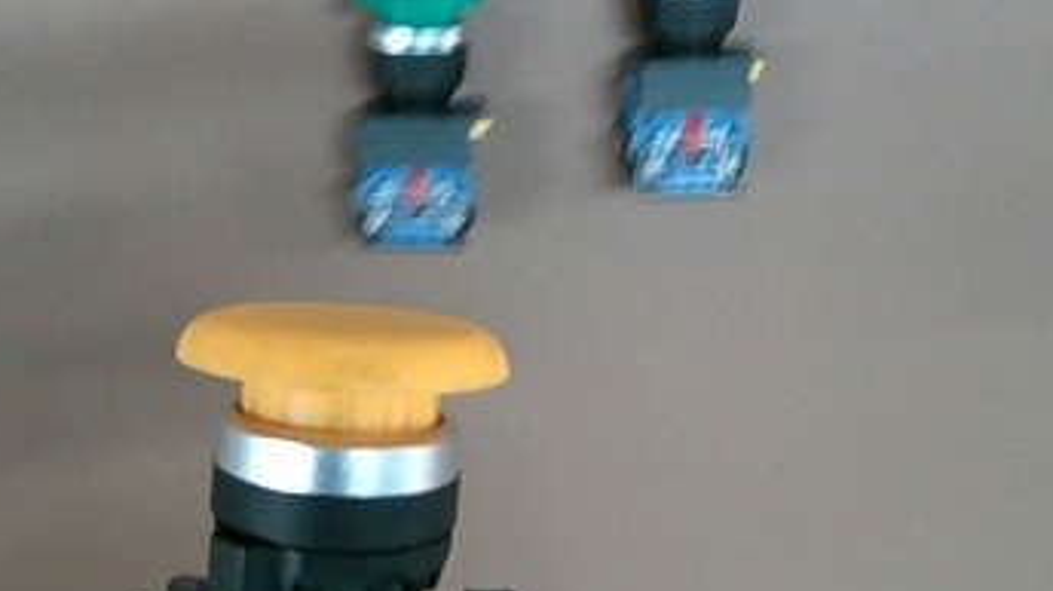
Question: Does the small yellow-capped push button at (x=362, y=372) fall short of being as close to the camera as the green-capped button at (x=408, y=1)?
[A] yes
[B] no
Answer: [B]

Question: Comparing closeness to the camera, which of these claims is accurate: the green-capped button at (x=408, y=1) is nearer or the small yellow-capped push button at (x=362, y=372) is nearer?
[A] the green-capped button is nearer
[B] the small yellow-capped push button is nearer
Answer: [B]

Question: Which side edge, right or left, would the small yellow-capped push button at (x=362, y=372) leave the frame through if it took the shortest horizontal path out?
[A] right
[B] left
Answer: [B]

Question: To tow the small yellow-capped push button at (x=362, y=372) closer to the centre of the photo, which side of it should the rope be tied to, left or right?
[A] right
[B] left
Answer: [A]

